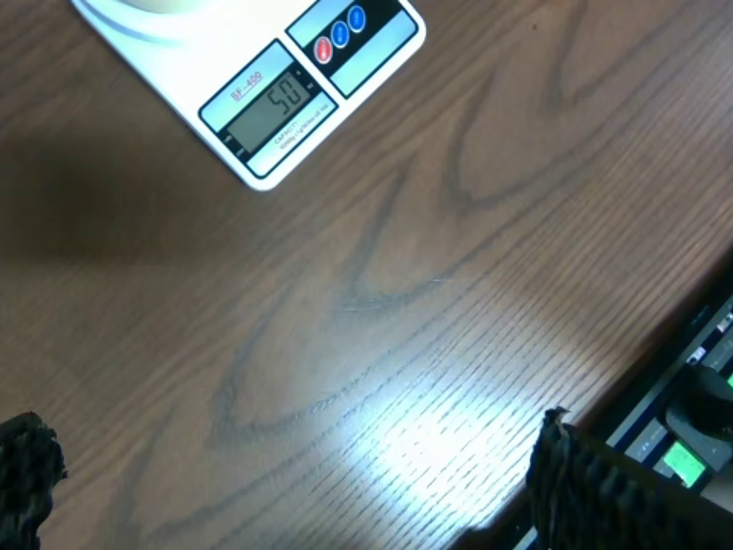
> In the wrist camera image, what side-to-side and up-down translation aligns the tool tip with the scale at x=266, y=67? Use inches.
left: 0.8 inches and up: 2.1 inches
> Quick check: fingertips to the scale, along the approach axis, how far? Use inches.
9.9 inches
